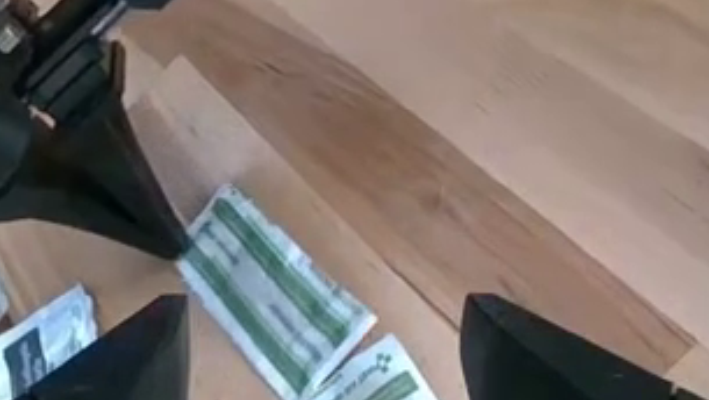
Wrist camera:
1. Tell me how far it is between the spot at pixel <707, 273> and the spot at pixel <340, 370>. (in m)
0.108 meters
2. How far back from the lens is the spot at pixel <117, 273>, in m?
0.296 meters
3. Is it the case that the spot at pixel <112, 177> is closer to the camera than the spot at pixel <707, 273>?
no
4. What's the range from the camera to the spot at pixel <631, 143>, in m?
0.236 meters
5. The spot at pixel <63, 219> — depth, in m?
0.250 meters
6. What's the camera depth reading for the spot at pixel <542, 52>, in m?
0.260 meters
